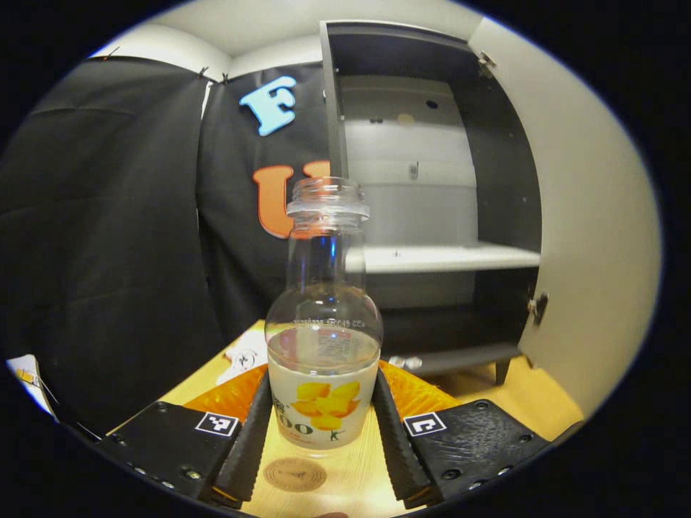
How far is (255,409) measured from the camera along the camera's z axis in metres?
0.07

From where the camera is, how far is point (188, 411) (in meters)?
0.05

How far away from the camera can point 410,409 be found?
7.2 cm

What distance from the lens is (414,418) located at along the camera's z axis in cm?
5.9

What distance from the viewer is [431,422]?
2.14 inches

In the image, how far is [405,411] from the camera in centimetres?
7.1

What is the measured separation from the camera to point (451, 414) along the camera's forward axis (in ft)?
0.18

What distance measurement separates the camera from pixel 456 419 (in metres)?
0.05
